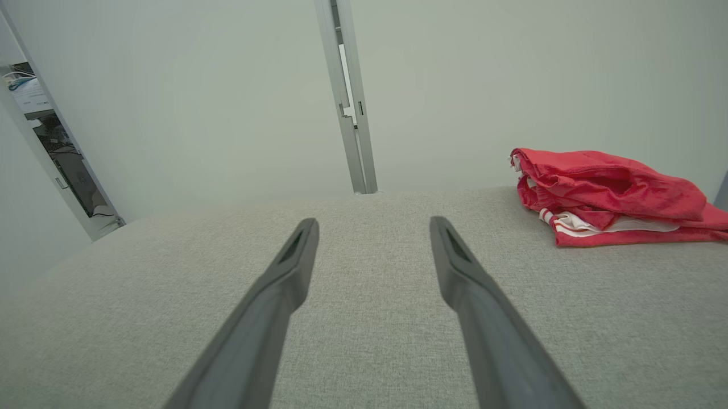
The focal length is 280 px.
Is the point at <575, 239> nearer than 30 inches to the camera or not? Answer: yep
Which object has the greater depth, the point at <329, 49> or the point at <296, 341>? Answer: the point at <329, 49>
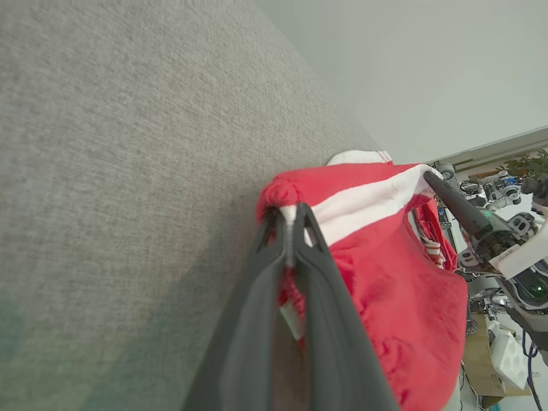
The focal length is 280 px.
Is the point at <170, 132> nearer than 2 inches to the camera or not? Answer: nope
